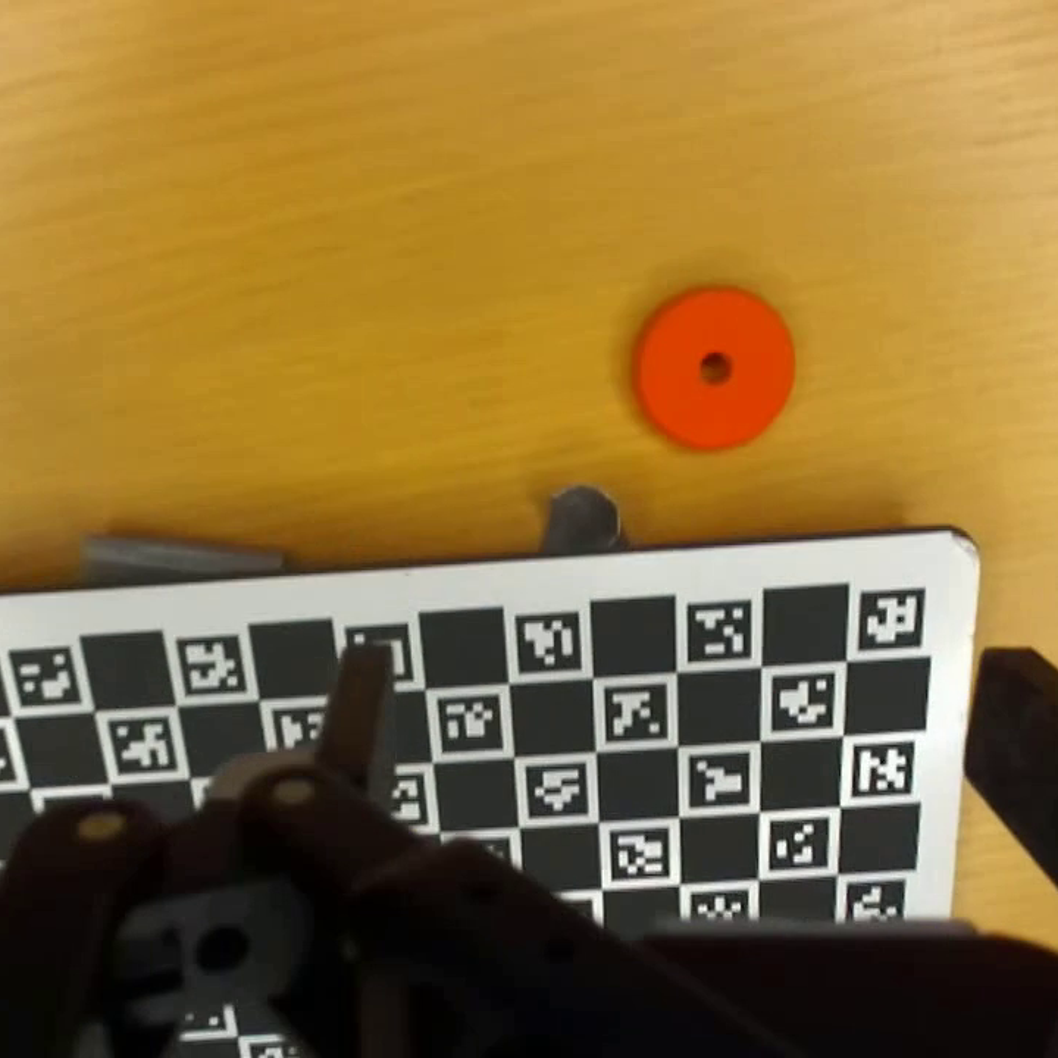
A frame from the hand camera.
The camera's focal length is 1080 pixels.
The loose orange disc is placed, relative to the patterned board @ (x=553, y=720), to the right in this shot.
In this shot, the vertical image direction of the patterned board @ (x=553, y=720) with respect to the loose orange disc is down.
